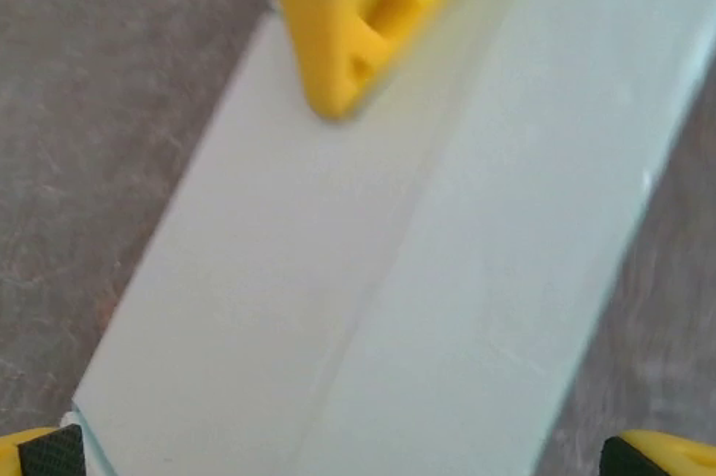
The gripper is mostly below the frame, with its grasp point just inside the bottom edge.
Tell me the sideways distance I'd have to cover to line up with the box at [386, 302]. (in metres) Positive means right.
0.008

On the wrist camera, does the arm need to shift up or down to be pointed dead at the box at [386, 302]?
up

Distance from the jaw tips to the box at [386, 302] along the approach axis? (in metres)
0.023

